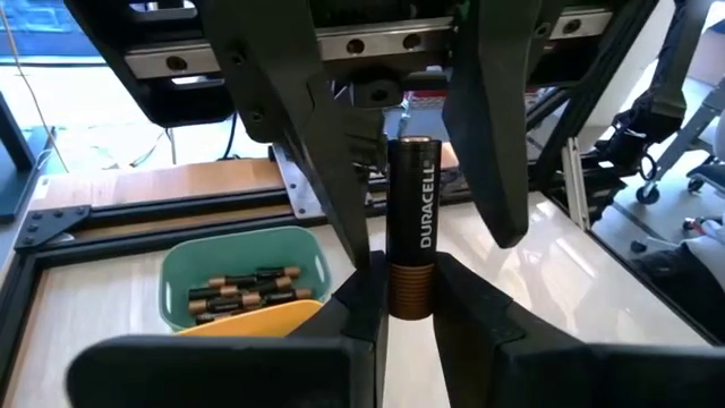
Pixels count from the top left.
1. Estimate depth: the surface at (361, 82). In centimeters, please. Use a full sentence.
Along the camera's viewing axis, the surface at (361, 82) is 14.6 centimeters out.
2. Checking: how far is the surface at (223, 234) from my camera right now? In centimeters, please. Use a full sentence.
The depth of the surface at (223, 234) is 45.4 centimeters.
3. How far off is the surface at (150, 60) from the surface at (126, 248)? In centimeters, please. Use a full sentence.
The distance of the surface at (126, 248) from the surface at (150, 60) is about 37.0 centimeters.
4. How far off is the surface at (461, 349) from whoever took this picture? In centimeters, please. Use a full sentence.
From the viewpoint of this photo, the surface at (461, 349) is 7.4 centimeters away.
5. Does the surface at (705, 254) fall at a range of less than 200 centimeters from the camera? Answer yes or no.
Yes.
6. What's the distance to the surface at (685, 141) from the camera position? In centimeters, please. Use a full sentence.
The distance between the camera and the surface at (685, 141) comes out to 206.4 centimeters.
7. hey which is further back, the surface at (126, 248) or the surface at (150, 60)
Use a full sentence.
Of the surface at (126, 248) and the surface at (150, 60), the camera is farther from the surface at (126, 248).
